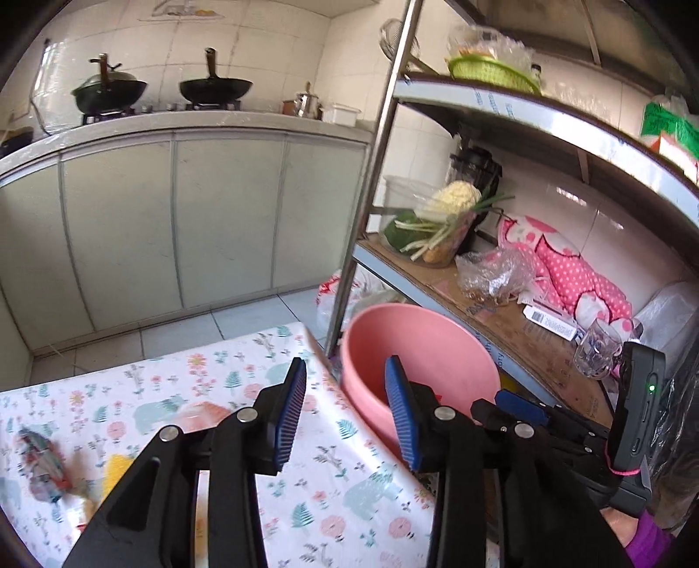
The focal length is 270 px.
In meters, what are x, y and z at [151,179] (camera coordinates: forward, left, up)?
(0.597, 0.601, 0.360)

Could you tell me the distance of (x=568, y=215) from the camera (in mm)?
526

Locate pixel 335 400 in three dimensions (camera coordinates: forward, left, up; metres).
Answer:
(0.285, 0.015, -0.114)

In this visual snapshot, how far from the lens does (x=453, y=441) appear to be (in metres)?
0.064

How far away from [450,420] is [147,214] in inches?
36.68

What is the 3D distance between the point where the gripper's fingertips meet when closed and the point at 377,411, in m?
0.155

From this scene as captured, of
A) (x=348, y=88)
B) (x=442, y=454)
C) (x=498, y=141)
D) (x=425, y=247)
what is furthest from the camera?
(x=348, y=88)

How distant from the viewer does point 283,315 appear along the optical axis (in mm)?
1138

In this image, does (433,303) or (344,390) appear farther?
(433,303)

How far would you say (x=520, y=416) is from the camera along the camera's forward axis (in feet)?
0.637

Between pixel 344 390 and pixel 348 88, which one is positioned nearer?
pixel 344 390

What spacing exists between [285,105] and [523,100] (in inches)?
48.16

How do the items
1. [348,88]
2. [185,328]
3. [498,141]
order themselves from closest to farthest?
[498,141] < [185,328] < [348,88]

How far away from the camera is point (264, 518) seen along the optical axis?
0.167 metres

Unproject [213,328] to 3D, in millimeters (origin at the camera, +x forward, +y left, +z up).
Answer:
(975, 539, -123)

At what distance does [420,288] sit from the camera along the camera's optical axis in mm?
507

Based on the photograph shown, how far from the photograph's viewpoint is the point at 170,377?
9.81 inches

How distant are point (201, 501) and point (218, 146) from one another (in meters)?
0.888

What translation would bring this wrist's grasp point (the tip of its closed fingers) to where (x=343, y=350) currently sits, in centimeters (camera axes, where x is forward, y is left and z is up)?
(17.8, 0.6, -2.6)

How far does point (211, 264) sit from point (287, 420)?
0.975 m

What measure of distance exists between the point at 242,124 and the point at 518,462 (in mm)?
946

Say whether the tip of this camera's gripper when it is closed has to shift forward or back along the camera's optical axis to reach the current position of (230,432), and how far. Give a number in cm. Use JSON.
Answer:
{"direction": "back", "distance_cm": 6.4}

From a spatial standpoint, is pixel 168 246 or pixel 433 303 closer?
pixel 433 303

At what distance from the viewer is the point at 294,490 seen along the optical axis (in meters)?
0.198

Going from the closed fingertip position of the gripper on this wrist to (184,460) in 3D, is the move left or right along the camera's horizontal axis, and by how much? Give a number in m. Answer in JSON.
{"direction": "left", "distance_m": 0.047}

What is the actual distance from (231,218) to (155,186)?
0.308 m

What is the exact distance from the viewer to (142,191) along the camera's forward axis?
596mm
